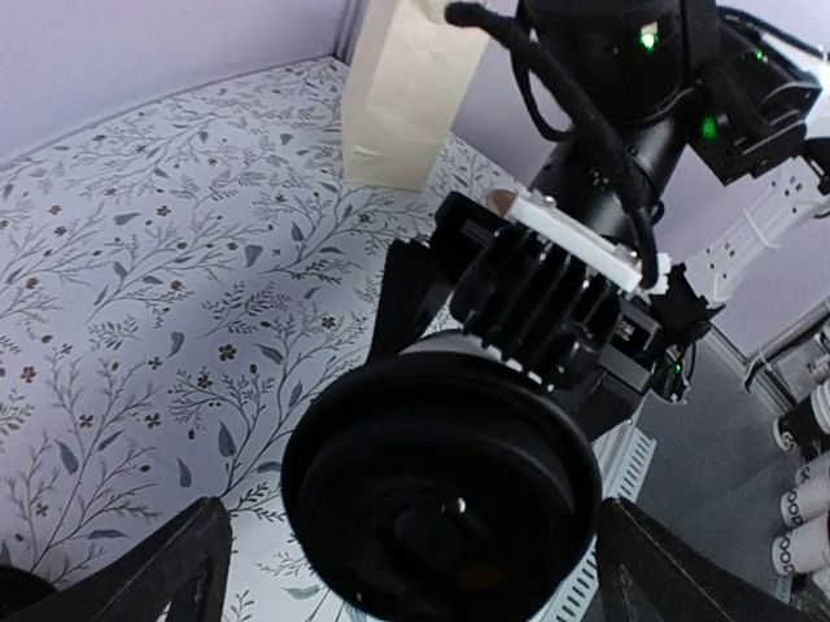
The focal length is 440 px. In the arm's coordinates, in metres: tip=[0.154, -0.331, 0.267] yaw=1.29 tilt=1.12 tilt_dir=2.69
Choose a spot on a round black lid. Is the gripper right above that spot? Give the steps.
Round black lid: pixel (441, 499)
Going straight down, the gripper lands at: (404, 531)
Offset right in the image ≈ 0.005 m
Offset up in the image ≈ 0.007 m
Image right, in the arm's axes = (cos(yaw), sin(yaw)) = (cos(1.29), sin(1.29)) = (0.277, 0.961)
Image up, in the arm's axes = (-sin(yaw), cos(yaw)) = (-0.961, 0.277)
Move = offset right × image right + offset up × image up = 0.005 × (0.277, 0.961) + 0.007 × (-0.961, 0.277) = (-0.005, 0.007) m
New position = tip + move = (0.154, -0.331) + (-0.005, 0.007) = (0.149, -0.324) m
Length of the move = √((-0.005)² + 0.007²) = 0.009 m
Lined up (within 0.02 m)? 0.009 < 0.02, so yes
